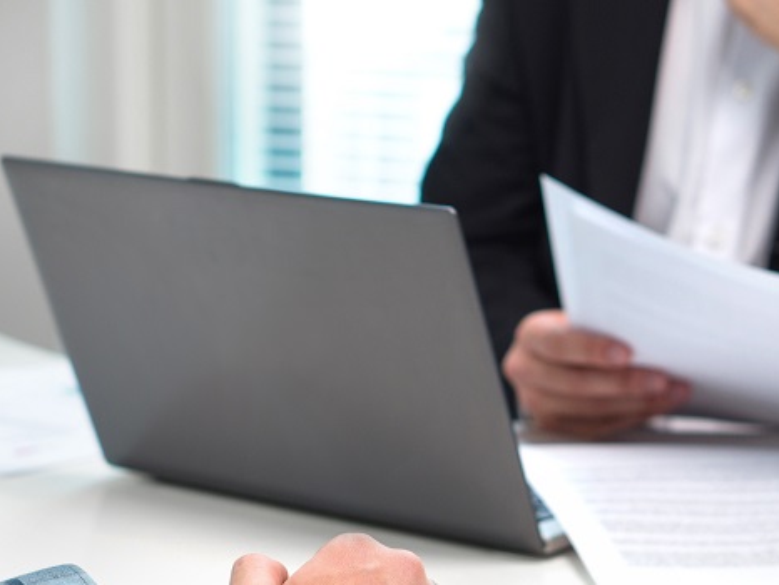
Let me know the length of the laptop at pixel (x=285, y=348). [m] Roughly 0.385 m at its longest.
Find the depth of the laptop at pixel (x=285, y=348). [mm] Close to 1333 mm.
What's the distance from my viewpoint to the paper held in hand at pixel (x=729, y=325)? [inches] About 55.9 in.
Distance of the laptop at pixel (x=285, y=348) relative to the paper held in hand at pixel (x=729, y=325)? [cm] Just about 28.0 cm.
